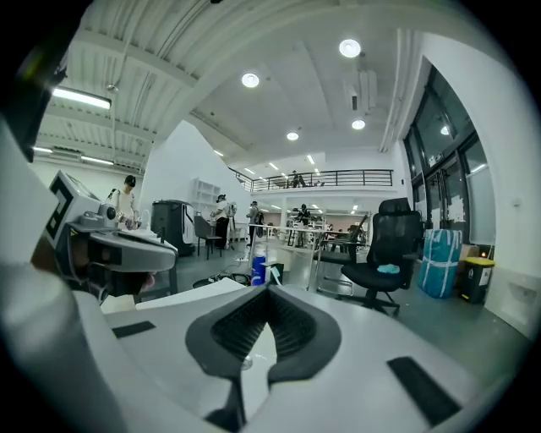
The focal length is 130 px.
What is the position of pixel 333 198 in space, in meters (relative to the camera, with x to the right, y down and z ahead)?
(2.764, -1.022, 5.219)

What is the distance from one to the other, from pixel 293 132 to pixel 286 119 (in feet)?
2.530

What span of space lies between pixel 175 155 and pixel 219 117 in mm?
3788

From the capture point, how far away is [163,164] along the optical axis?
6.850 ft

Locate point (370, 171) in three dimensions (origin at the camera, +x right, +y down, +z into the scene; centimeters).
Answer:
(421.5, -212.1, 435.9)

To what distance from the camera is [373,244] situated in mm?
1100

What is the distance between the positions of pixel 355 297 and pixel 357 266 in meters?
0.321

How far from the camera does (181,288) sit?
1059 mm

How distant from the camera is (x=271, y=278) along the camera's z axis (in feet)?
1.232

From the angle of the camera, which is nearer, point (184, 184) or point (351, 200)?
point (184, 184)

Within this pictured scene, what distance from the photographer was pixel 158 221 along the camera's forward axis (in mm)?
1777

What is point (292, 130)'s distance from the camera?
5108 millimetres

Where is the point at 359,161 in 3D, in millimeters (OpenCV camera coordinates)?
(3895, -2607, 4616)

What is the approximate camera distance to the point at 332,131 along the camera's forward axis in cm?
465.8

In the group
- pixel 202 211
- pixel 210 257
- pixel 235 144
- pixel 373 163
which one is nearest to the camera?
pixel 210 257

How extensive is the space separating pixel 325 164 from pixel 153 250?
6.687 m

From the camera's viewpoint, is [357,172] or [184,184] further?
[357,172]

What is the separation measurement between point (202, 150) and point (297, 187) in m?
4.427

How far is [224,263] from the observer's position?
2.090 meters

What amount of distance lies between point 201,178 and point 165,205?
68.58 inches

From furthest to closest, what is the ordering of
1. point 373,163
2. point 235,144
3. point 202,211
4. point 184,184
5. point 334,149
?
point 235,144 > point 334,149 > point 373,163 > point 202,211 > point 184,184

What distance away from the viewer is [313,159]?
20.245ft
